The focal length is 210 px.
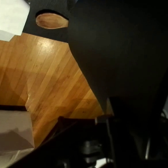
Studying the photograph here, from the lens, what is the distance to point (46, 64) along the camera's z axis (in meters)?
1.662

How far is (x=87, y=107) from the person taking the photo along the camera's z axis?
2.307m

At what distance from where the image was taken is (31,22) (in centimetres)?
54.4

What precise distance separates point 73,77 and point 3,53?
0.635 meters

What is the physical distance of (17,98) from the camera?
185.1 cm

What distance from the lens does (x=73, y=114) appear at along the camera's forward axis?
2333 mm

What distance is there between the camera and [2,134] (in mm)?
1614

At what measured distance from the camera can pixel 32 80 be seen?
68.74 inches

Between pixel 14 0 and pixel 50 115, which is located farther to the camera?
pixel 50 115

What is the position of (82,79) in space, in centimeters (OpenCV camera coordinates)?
(-1.7, -4.6, 192.7)

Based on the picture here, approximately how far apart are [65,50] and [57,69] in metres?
0.197

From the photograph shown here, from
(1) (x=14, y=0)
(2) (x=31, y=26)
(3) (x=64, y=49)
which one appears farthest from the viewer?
(3) (x=64, y=49)

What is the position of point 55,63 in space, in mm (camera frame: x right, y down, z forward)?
(-229, -168, 1674)

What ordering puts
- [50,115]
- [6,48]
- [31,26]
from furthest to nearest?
[50,115]
[6,48]
[31,26]

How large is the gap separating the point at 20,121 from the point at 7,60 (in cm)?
55.7

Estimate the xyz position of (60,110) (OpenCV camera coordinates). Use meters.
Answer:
(-0.243, 0.271, 2.189)

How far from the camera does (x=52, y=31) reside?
0.584 m

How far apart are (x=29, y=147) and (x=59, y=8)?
1.350 metres

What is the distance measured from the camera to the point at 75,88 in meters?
1.996

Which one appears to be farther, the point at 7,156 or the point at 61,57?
the point at 61,57

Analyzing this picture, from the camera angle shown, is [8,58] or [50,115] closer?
[8,58]

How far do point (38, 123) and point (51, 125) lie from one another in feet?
0.593

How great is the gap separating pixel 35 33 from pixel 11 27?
79mm
